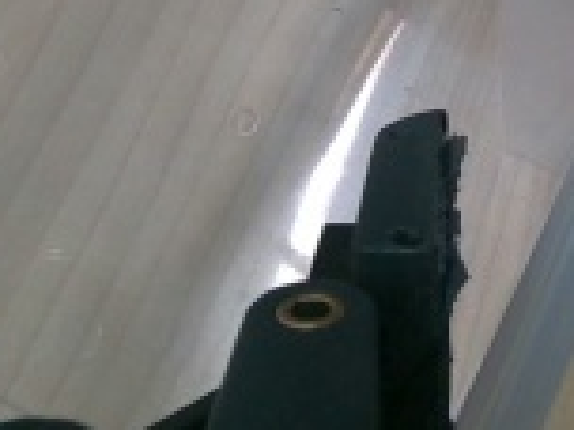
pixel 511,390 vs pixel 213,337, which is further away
pixel 213,337
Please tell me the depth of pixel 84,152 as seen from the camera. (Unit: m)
0.184
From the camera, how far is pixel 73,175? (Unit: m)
0.184
